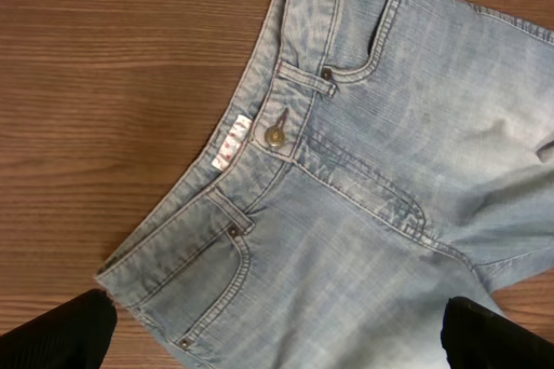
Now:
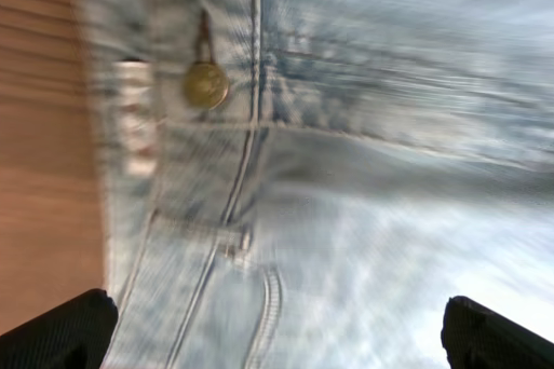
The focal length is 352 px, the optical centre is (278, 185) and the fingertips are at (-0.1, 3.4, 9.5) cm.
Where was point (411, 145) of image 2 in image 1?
[351, 198]
